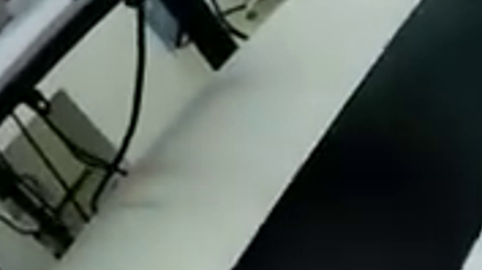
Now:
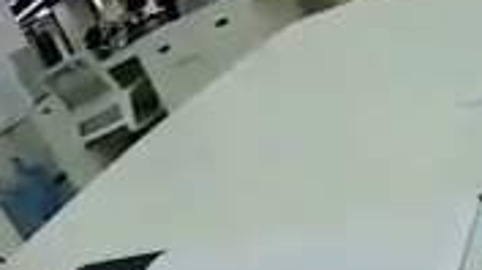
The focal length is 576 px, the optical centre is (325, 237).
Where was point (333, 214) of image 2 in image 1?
out of view
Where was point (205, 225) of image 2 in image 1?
out of view
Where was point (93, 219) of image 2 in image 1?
out of view
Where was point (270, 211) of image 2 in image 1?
out of view
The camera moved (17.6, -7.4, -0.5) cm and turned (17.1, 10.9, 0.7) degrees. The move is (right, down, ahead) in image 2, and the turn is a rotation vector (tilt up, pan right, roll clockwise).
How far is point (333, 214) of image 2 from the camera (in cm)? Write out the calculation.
In image 1: out of view, so can't triangulate
Depth by eye ≈ 28.4 cm
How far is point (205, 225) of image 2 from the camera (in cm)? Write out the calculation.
In image 1: out of view, so can't triangulate
Depth by eye ≈ 34.9 cm
